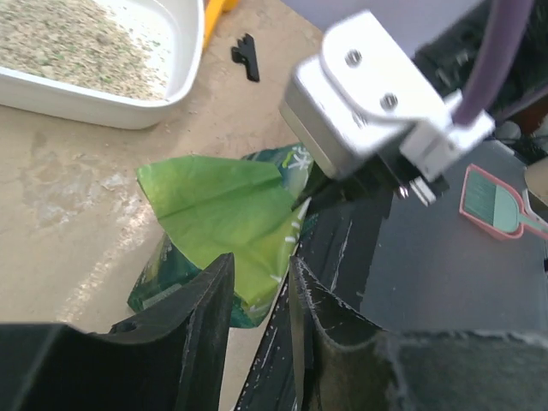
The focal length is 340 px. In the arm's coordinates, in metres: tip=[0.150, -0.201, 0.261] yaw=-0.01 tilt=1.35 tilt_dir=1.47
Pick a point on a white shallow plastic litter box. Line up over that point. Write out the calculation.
White shallow plastic litter box: pixel (26, 92)
Going straight down, the gripper lands at: (180, 333)
Offset right in the image ≈ -0.188 m
Offset up in the image ≈ 0.211 m
Image right, in the arm's axes = (cos(yaw), sin(yaw)) = (cos(-0.01), sin(-0.01)) = (1.000, -0.010)
Image up, in the arm's axes = (-sin(yaw), cos(yaw)) = (0.010, 1.000)
Move = offset right * image right + offset up * image up = -0.188 * (1.000, -0.010) + 0.211 * (0.010, 1.000) = (-0.186, 0.213) m
New position = tip + move = (0.150, -0.201) + (-0.186, 0.213) = (-0.036, 0.012) m
Distance to move = sqrt((-0.186)^2 + 0.213^2) = 0.283 m
Lined up to begin with (within 0.02 m)? 0.283 >= 0.02, so no
